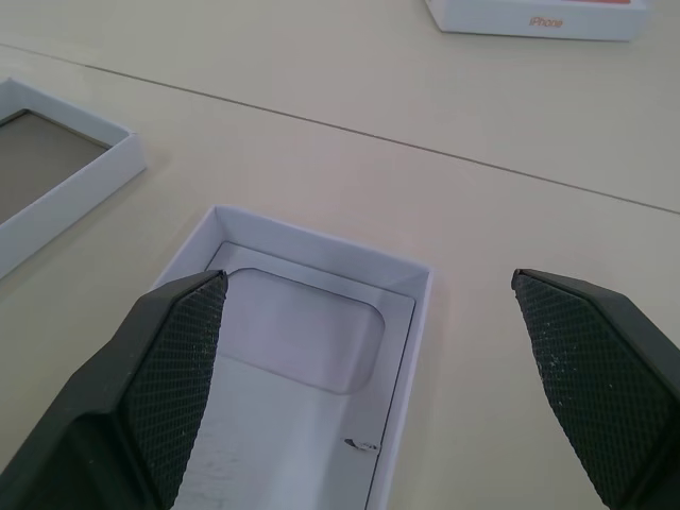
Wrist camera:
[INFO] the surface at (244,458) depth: 13.4 cm
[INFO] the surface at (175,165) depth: 22.4 cm
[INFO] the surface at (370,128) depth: 25.1 cm
